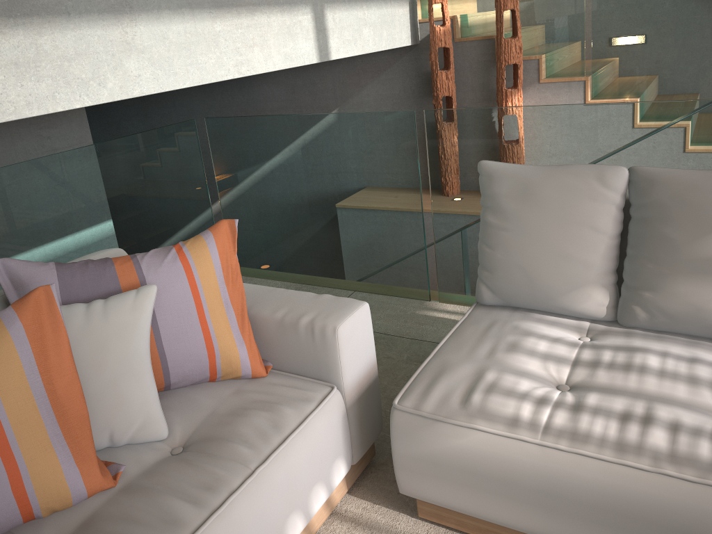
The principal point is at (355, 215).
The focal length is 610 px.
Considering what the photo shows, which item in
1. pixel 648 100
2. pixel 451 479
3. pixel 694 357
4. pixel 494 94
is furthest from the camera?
pixel 494 94

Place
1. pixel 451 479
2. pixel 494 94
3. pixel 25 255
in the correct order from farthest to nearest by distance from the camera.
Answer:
pixel 494 94
pixel 25 255
pixel 451 479

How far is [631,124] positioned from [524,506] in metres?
1.55

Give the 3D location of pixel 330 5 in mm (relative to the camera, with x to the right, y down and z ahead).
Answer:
(-156, -1285, 3768)

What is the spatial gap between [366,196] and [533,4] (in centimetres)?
231

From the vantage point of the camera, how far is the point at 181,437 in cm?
164

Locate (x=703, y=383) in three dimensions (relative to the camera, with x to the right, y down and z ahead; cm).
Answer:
(90, 43, 158)

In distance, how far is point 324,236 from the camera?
3.36 meters

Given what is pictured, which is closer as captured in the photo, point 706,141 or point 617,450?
point 617,450

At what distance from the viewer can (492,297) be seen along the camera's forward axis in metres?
2.12

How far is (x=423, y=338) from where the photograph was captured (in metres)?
2.78

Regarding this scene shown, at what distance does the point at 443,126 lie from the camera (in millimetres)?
2813

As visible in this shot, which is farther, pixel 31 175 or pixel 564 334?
pixel 31 175

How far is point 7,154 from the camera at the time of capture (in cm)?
378

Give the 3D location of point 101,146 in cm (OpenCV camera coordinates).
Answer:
(-125, -34, 301)

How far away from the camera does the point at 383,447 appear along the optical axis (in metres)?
2.10

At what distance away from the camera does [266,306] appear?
192 centimetres

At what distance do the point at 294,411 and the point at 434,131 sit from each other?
1.59 metres

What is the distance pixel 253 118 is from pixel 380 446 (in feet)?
6.33

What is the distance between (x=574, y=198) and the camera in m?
1.94

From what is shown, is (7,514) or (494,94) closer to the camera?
(7,514)

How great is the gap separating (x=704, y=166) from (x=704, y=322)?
0.82m

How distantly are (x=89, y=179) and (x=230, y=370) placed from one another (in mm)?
1612
